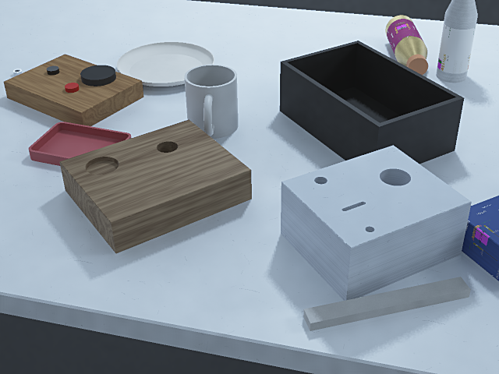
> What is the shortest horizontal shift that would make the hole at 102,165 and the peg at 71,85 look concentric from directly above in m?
0.234
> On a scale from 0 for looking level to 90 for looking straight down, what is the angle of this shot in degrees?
35
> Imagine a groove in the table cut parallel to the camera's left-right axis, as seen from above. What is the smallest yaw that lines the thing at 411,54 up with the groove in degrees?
89
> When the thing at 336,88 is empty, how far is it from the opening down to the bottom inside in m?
0.069
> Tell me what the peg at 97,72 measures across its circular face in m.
0.050
